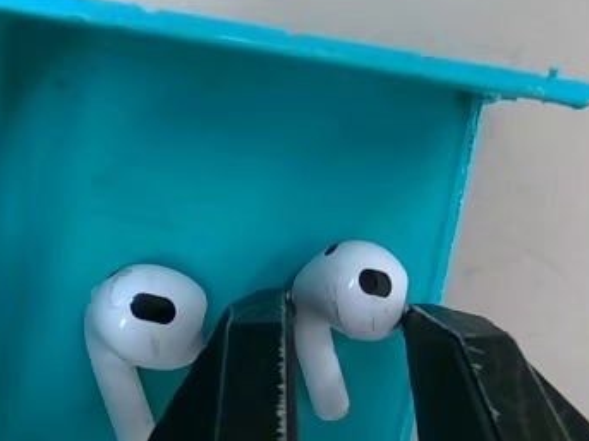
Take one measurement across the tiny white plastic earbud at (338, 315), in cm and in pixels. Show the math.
Actual size ≈ 2.3 cm
Edges: (304, 373), (379, 246)
Size in the image = √((379 − 304)² + (373 − 246)²) = 147 px
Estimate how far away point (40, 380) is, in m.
0.107
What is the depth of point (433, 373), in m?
0.084
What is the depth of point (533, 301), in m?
0.130
